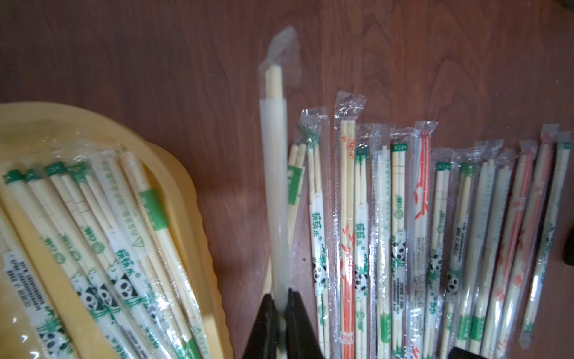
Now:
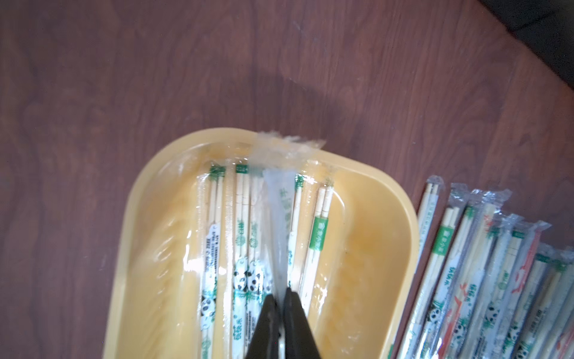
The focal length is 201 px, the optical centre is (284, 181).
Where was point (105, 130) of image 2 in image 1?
out of view
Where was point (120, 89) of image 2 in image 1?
out of view
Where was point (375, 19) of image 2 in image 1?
out of view
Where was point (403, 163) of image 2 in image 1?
[207, 104]
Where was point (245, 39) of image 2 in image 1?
out of view
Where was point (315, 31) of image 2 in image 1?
out of view
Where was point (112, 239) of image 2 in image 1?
out of view
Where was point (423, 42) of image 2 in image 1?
out of view
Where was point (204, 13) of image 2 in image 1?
out of view
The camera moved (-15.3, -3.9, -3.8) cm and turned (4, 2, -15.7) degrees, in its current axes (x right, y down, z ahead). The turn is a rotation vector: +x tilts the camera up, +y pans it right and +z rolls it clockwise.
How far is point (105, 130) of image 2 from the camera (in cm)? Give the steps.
In image 1: out of view, so can't triangulate
Depth ~ 14.7 cm
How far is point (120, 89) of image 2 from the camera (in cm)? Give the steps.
In image 1: out of view, so can't triangulate
Depth ~ 14.5 cm
